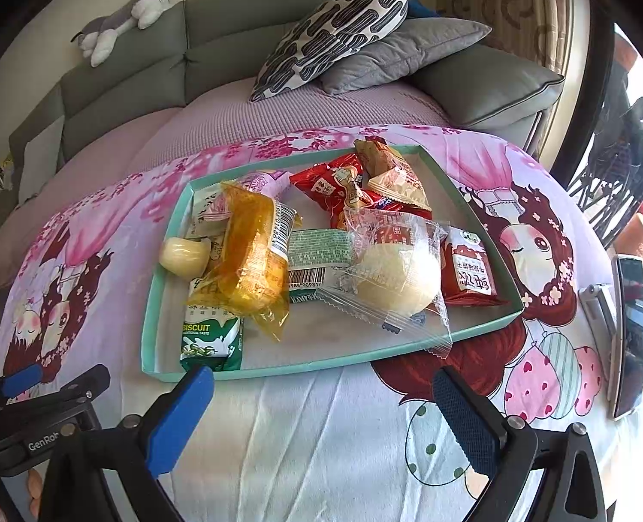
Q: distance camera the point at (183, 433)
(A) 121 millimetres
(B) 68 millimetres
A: (B) 68 millimetres
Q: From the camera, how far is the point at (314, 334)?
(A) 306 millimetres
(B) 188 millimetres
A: (B) 188 millimetres
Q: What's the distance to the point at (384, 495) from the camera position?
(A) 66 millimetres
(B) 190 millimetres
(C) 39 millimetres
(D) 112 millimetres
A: (D) 112 millimetres
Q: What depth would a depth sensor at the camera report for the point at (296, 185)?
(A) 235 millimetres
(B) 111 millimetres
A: (A) 235 millimetres
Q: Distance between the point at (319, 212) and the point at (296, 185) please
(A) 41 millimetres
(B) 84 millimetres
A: (A) 41 millimetres
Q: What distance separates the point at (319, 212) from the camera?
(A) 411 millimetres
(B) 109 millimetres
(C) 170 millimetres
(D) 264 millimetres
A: (D) 264 millimetres
